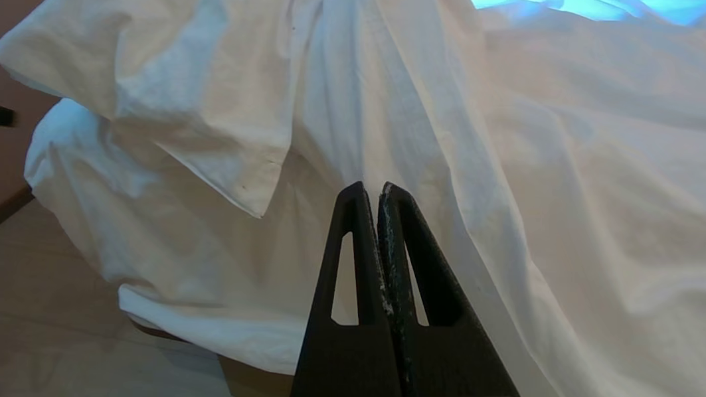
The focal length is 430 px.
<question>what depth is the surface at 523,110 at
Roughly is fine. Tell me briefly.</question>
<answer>About 300 mm.</answer>
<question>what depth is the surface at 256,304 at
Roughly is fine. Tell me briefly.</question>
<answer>About 511 mm.</answer>
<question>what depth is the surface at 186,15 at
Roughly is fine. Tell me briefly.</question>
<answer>About 376 mm.</answer>
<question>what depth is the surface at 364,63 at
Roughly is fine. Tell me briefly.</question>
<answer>About 301 mm.</answer>
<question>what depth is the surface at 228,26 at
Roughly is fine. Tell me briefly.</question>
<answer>About 337 mm.</answer>
